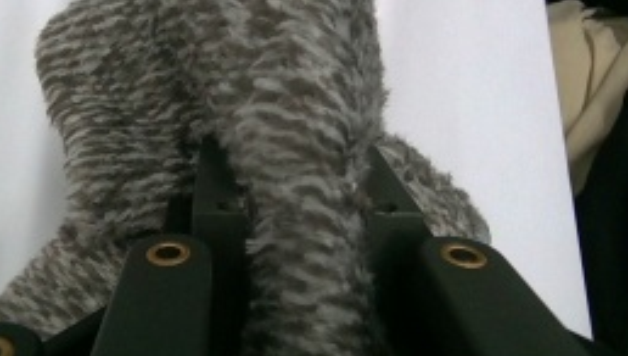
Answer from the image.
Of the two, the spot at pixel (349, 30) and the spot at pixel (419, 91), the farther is the spot at pixel (419, 91).
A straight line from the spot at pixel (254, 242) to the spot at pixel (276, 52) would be 2.8 centimeters long.
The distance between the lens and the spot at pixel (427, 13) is 20.7 centimeters.
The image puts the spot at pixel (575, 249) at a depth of 20.0 centimeters.
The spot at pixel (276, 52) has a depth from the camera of 7.9 centimeters.
